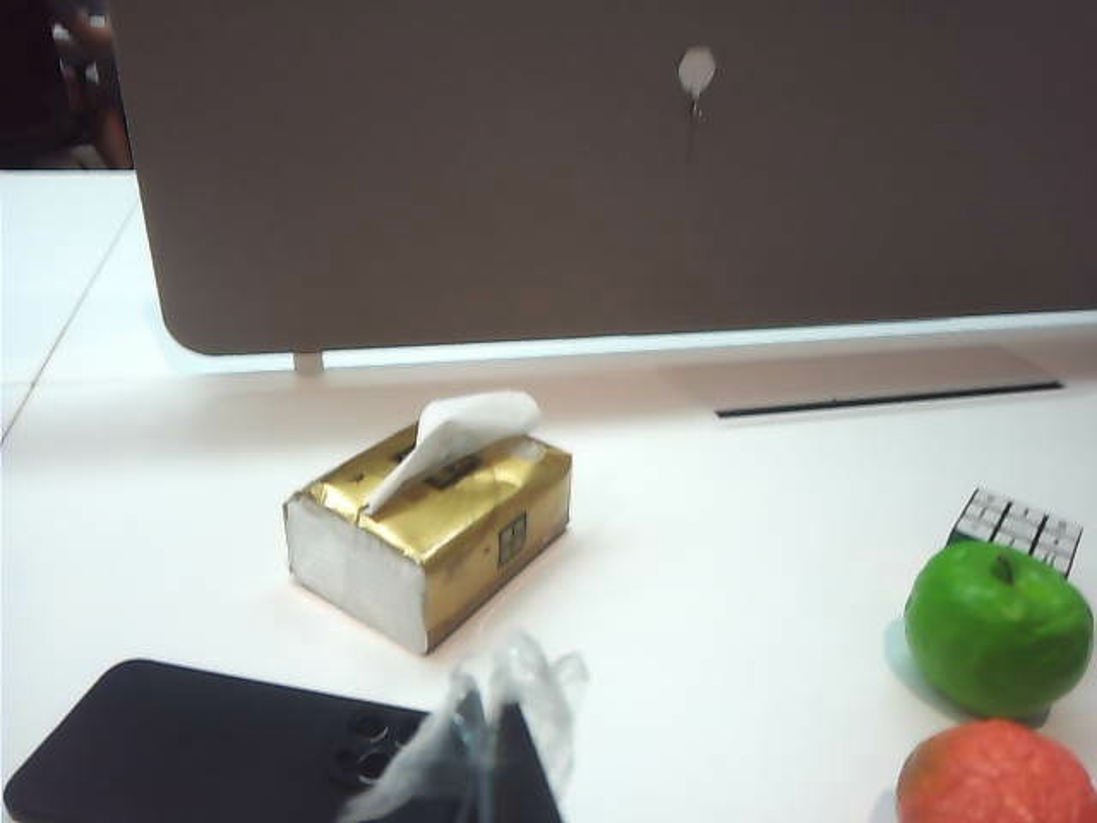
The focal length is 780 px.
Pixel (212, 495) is 0 in above the work surface.
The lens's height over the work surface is 12 in.
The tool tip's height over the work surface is 9 in.
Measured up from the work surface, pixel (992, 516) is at 2 in.
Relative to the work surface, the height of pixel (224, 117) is 8 in.
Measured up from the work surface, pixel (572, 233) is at 5 in.
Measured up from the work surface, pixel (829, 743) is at 0 in.
